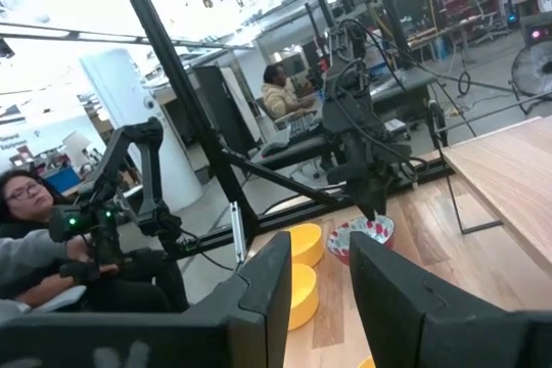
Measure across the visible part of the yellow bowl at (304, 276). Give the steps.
Real size ~ 9.0 cm
Edges: (302, 324), (306, 266)
Size in the image = sqrt((306 - 302)**2 + (324 - 266)**2) = 58 px
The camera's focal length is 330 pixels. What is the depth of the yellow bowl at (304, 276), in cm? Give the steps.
Distance = focal length * real size / size in the image = 330 * 9.0 / 58 = 51.2 cm
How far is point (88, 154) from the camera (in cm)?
367.6
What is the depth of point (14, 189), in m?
1.334
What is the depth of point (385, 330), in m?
0.077
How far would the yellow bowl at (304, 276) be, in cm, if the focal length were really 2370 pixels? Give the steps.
Distance = focal length * real size / size in the image = 2370 * 9.0 / 58 = 367.8 cm
